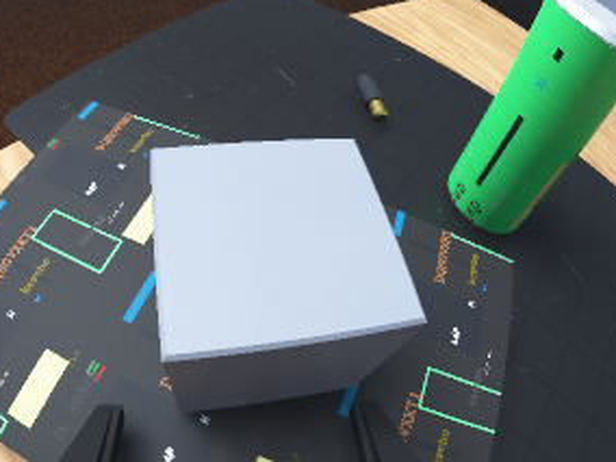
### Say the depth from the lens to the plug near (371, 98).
approx. 27 centimeters

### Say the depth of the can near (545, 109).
approx. 17 centimeters

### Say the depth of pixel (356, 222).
approx. 10 centimeters

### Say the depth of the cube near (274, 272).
approx. 9 centimeters

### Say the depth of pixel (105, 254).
approx. 14 centimeters

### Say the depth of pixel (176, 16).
approx. 205 centimeters

